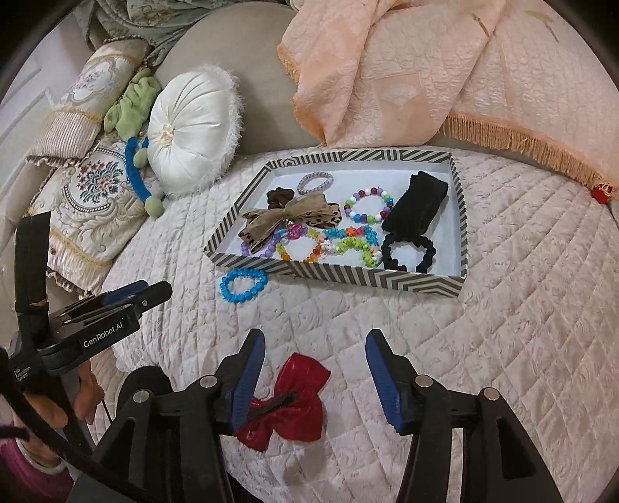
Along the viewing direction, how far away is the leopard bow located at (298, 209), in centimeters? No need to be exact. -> 31 cm
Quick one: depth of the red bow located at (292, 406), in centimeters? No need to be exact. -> 17 cm
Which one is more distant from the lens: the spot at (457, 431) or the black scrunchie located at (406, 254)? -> the black scrunchie located at (406, 254)
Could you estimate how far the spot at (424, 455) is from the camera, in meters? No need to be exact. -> 0.04 m
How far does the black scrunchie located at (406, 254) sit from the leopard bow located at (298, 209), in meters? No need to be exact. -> 0.15 m
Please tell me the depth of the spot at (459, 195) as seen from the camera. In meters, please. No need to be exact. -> 0.24 m
